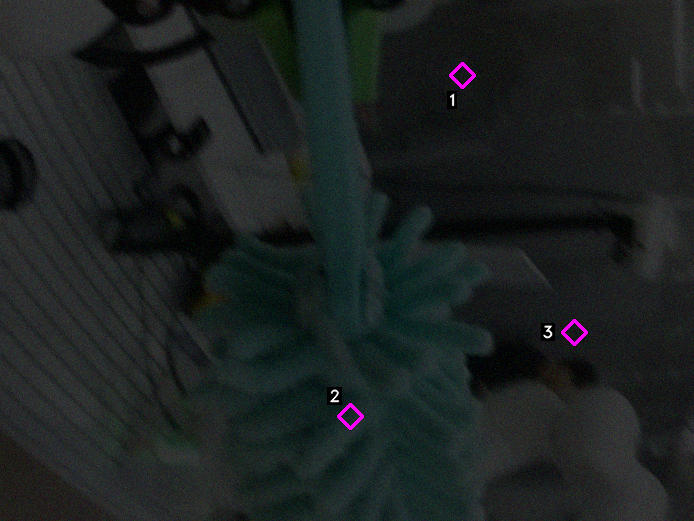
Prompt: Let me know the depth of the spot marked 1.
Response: ~2.9 metres

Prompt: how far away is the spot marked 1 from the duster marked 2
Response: ~3.0 metres

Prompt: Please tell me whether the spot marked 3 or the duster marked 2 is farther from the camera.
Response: The spot marked 3

